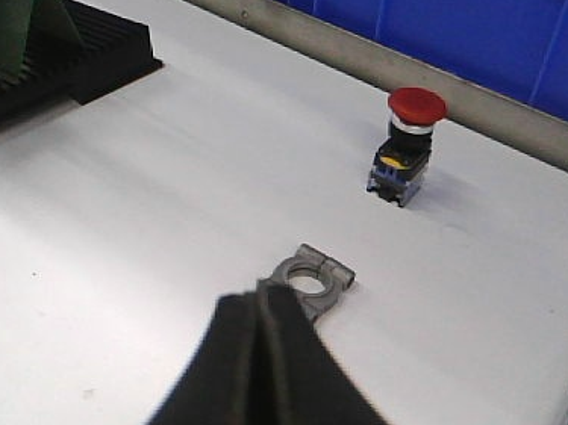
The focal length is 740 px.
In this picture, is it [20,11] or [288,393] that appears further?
[20,11]

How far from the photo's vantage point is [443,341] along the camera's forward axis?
442 mm

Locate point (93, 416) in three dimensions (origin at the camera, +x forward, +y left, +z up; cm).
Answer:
(37.3, 9.4, -9.9)

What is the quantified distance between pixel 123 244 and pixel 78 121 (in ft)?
0.449

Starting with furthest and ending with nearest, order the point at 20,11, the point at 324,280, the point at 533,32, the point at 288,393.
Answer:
the point at 533,32, the point at 20,11, the point at 324,280, the point at 288,393

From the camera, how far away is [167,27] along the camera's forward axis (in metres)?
0.679

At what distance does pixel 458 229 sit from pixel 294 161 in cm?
12.5

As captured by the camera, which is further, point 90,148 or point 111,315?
point 90,148

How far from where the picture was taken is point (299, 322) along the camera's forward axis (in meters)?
0.103

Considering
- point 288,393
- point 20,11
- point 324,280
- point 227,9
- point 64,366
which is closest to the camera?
point 288,393

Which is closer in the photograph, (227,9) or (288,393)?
(288,393)

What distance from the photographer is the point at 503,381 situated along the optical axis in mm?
426

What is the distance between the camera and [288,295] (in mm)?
110

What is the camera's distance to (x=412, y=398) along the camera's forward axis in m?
0.410

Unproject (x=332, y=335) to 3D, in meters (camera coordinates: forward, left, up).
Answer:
(0.434, -0.027, -0.069)

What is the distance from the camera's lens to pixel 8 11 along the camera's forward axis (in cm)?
52.0

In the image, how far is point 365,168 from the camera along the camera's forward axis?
556 millimetres

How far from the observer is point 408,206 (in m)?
0.529

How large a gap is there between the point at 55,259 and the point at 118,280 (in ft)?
0.137

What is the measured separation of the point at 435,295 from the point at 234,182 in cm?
15.6

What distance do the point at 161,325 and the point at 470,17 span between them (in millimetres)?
337

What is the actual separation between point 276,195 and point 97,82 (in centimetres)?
17.7

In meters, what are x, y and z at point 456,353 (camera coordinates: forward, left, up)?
(0.437, -0.097, -0.078)
